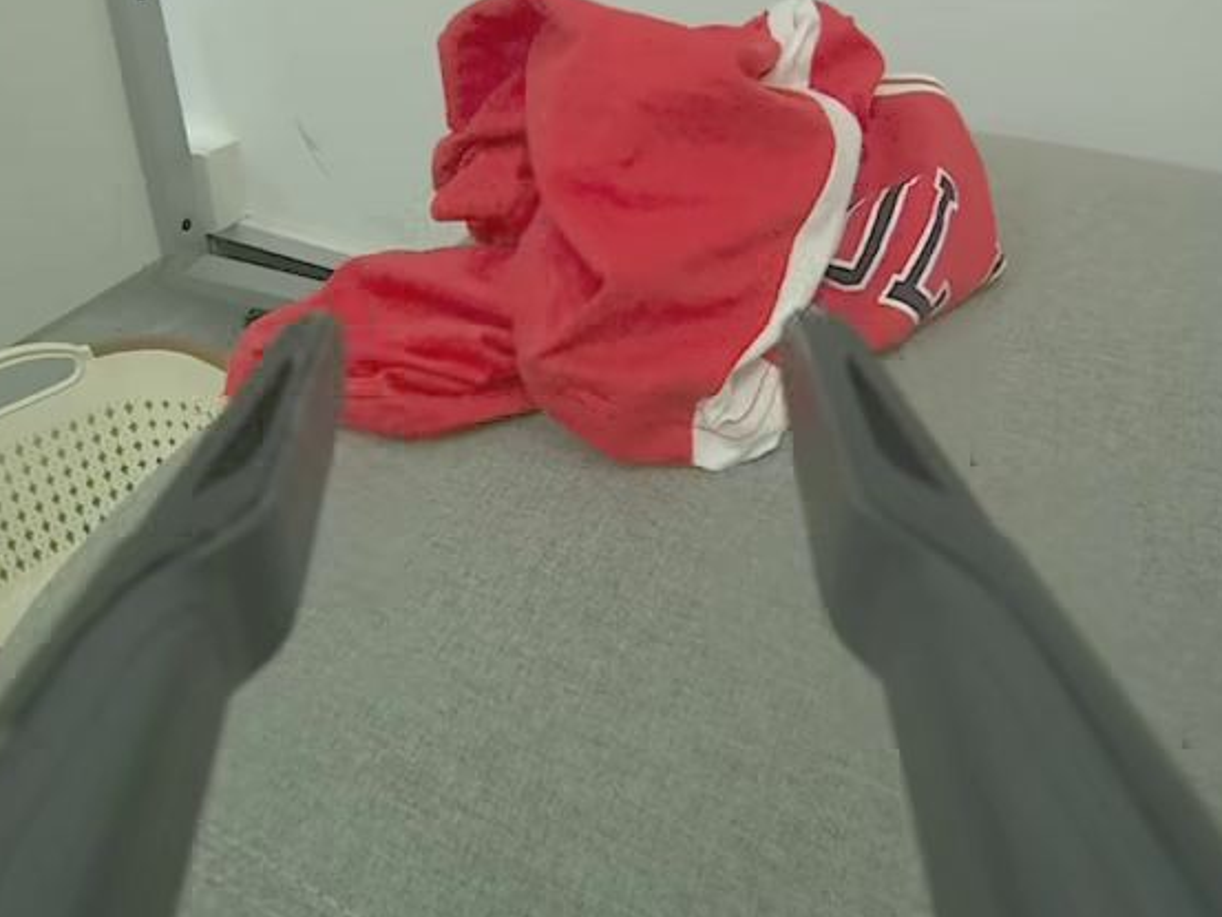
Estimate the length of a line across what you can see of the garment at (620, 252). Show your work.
Physical size: about 14.4 cm
Edge pixels: (607, 459), (636, 13)
Size in the image = sqrt((636 - 607)^2 + (459 - 13)^2) = 447 px
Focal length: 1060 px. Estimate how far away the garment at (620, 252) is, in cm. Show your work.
Distance = focal length * physical size / size in the image = 1060 * 14.4 / 447 = 34.1 cm
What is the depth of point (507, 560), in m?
0.303
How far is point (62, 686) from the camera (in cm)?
6.7
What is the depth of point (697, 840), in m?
0.237
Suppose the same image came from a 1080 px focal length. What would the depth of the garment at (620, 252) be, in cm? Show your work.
Distance = focal length * physical size / size in the image = 1080 * 14.4 / 447 = 34.8 cm
